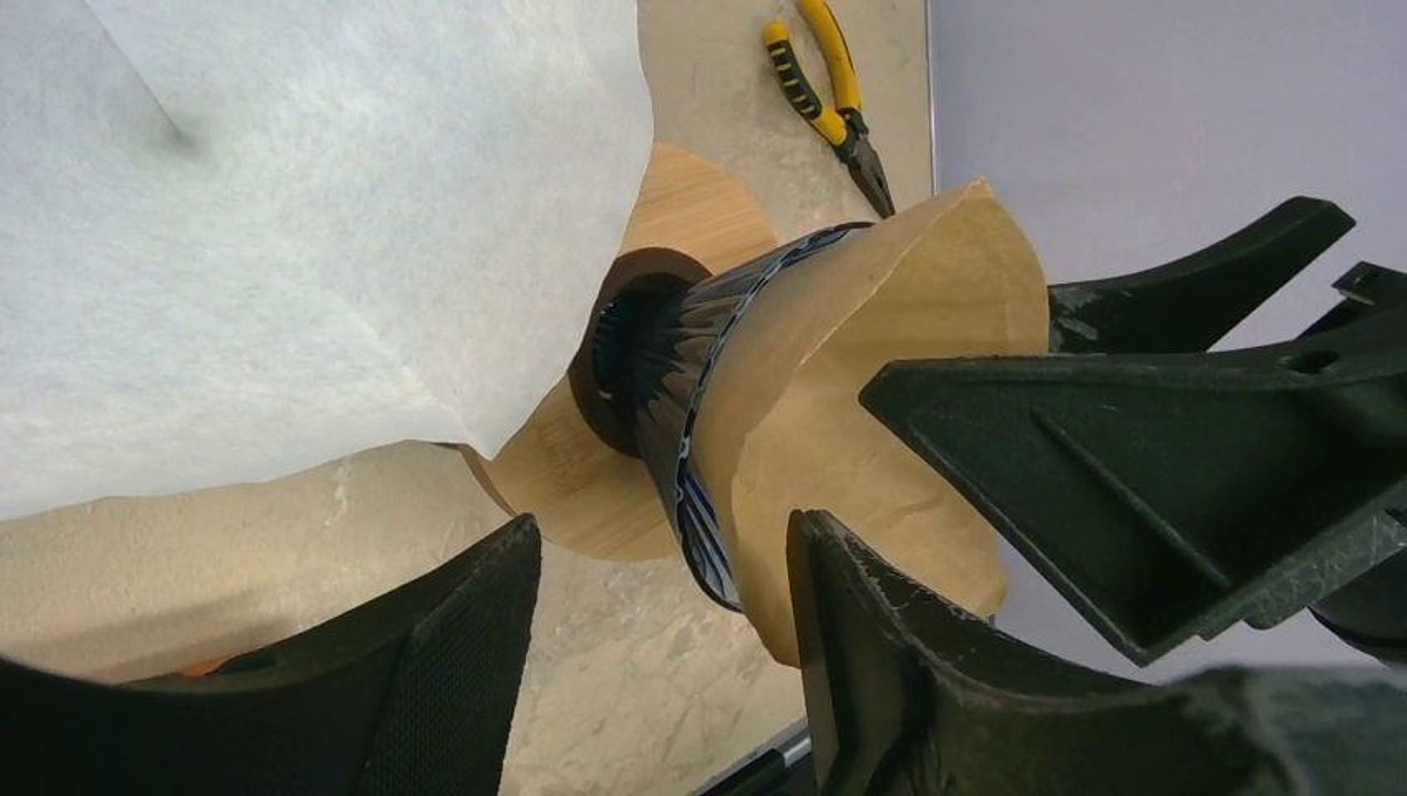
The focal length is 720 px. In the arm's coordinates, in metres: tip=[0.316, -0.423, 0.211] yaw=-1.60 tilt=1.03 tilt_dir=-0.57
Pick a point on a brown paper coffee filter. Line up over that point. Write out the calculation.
Brown paper coffee filter: pixel (925, 289)
Going straight down, the gripper lands at: (676, 521)
Gap right in the image ≈ 0.048 m
Gap up in the image ≈ 0.049 m
Image right, in the arm's axes = (cos(yaw), sin(yaw)) = (cos(-1.60), sin(-1.60)) = (-0.029, -1.000)
Image up, in the arm's axes = (-sin(yaw), cos(yaw)) = (1.000, -0.029)
Move = gap right × image right + gap up × image up = 0.048 × (-0.029, -1.000) + 0.049 × (1.000, -0.029) = (0.048, -0.049) m
Target = tip + move = (0.316, -0.423) + (0.048, -0.049) = (0.364, -0.472) m
Distance to move = √(0.048² + (-0.049)²) = 0.069 m
Lined up before the move (within 0.02 m)? 0.069 ≥ 0.02, so no
